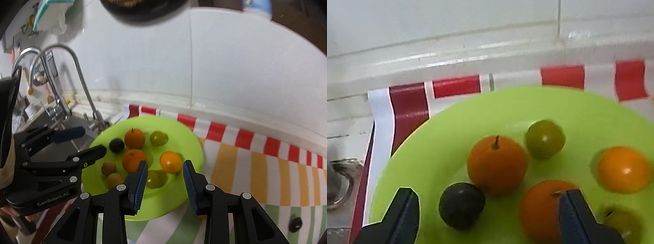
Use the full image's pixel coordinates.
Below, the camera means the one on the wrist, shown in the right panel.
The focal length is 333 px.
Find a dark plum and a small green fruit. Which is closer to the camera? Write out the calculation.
Dark plum: pixel (461, 204), depth: about 19.2 cm
Small green fruit: pixel (545, 138), depth: about 23.0 cm
Comparison: 19.2 < 23.0
Closer: dark plum
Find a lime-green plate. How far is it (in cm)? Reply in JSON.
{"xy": [412, 177], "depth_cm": 22.4}
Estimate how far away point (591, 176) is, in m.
0.22
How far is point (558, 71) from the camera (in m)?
0.29
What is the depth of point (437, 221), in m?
0.21
